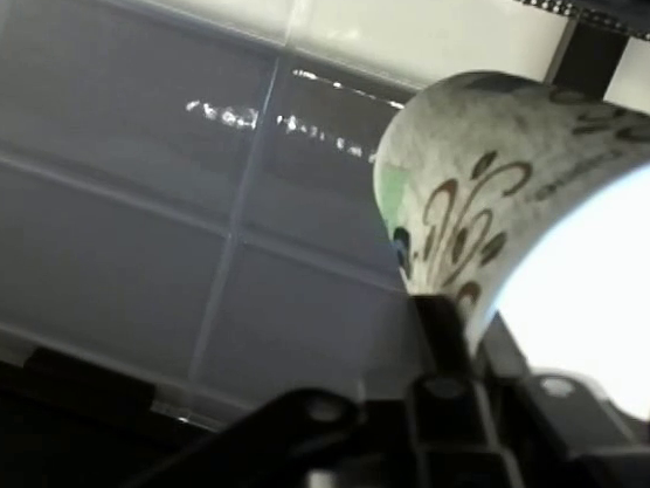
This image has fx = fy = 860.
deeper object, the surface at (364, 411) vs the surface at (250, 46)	the surface at (250, 46)
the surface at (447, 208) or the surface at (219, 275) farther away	the surface at (219, 275)
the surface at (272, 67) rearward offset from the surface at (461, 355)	303 millimeters
